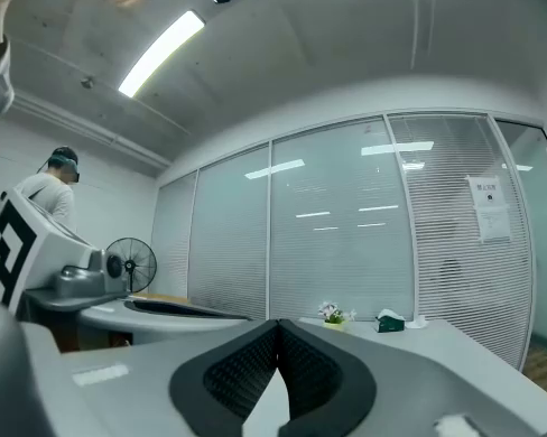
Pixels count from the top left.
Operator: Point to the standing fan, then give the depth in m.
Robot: column 130, row 262, 1.89 m
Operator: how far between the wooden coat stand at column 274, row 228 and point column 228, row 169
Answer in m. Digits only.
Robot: not in frame
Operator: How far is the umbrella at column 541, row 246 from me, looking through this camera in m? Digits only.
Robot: not in frame
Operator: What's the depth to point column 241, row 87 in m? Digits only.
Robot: 2.20
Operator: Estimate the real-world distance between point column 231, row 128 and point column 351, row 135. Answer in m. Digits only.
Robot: 1.47
